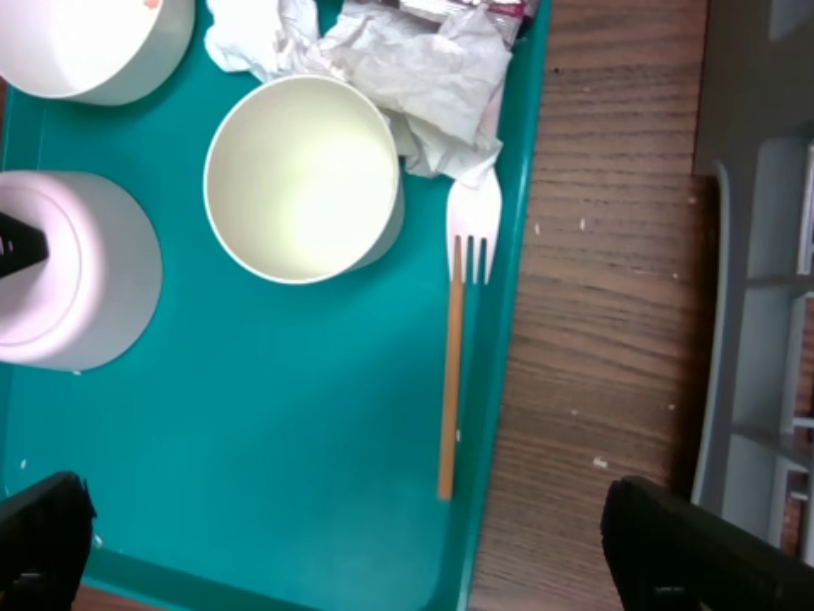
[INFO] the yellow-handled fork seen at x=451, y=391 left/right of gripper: right
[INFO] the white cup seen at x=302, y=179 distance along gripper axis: 8in
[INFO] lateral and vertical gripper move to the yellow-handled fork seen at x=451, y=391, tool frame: 2in right, then 3in down
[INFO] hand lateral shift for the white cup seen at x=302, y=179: 1in left
